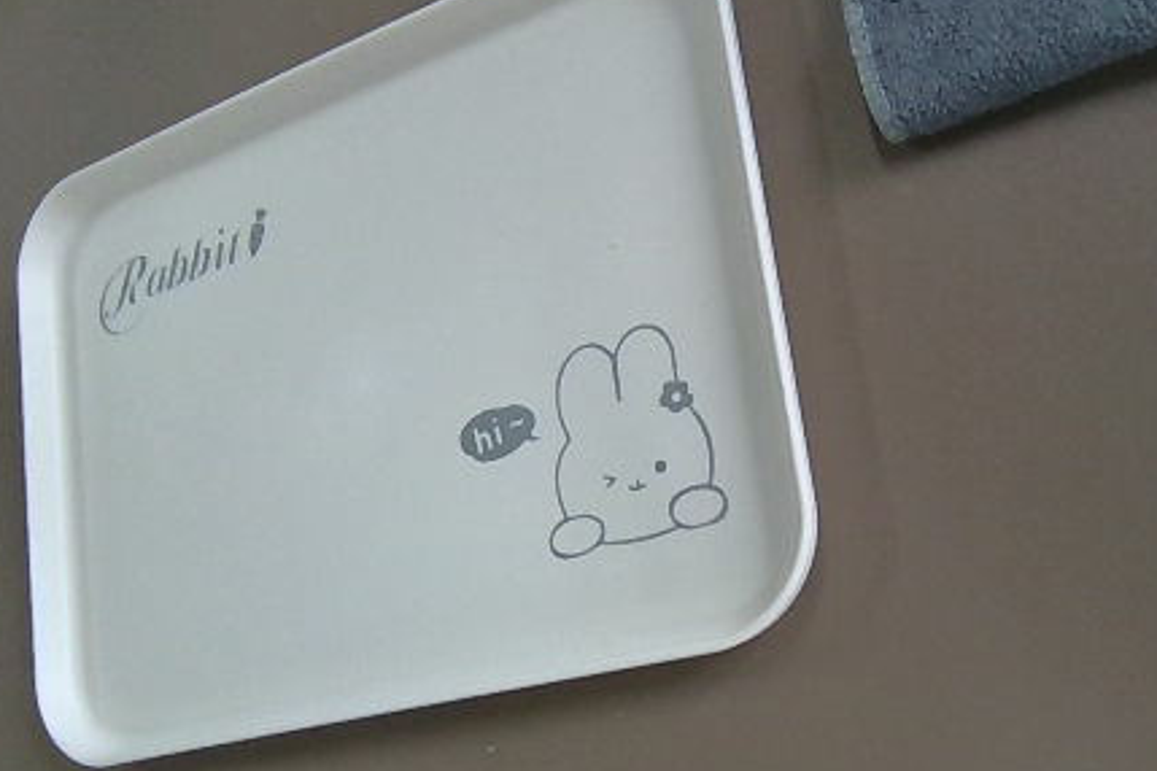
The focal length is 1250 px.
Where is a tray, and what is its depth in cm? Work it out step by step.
Pixel: (408, 373)
Opposite edges: (328, 54), (448, 698)
Size in the image = sqrt((448 - 328)^2 + (698 - 54)^2) = 655 px
True size ≈ 22.4 cm
Depth = focal length * true size / size in the image = 1250 * 22.4 / 655 = 42.7 cm
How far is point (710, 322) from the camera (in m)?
0.360
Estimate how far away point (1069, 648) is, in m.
0.308
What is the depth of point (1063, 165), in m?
0.323
